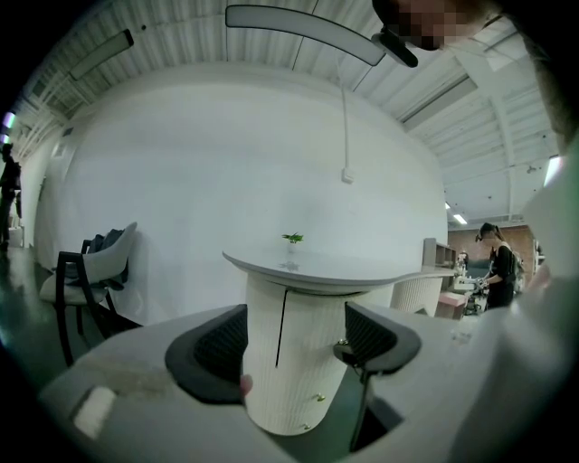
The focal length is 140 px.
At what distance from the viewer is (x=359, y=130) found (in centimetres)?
97.6

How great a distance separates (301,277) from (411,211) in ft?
4.869

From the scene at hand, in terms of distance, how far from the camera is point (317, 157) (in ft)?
2.787

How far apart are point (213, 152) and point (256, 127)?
33.1 centimetres

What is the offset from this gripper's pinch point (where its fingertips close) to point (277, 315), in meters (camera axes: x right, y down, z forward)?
(-0.042, 0.127, 0.163)

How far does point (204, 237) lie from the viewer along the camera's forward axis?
66.1 cm

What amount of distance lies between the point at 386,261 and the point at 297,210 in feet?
2.710

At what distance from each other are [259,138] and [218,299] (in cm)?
100.7

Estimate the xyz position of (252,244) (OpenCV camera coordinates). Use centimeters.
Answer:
(-21.6, 6.1, 72.3)

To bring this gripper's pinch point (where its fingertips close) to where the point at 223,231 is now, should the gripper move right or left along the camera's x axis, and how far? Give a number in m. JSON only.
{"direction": "left", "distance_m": 0.384}

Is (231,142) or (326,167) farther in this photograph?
(326,167)

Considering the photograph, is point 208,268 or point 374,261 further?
point 374,261

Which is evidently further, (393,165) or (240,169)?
(393,165)

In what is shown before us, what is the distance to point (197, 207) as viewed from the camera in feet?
2.165

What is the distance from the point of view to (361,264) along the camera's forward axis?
859 mm

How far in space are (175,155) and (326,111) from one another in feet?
3.878

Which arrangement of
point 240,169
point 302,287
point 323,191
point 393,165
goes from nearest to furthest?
point 302,287 < point 240,169 < point 323,191 < point 393,165

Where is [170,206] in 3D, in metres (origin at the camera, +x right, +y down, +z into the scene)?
(-0.699, -0.154, 0.618)

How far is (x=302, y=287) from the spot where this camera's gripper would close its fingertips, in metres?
0.082

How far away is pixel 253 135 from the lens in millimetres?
755

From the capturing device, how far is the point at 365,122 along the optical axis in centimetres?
100.9

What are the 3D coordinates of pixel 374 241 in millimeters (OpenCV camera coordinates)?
(617, 64, 927)

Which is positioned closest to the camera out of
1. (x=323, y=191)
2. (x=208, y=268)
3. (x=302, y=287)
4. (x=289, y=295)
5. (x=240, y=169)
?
(x=302, y=287)

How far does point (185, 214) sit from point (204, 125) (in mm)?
629

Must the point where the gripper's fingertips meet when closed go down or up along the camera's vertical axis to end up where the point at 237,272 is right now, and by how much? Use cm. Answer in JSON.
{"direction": "down", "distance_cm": 15.9}

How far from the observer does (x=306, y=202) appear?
81.2 cm

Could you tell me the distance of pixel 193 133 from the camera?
2.158 ft
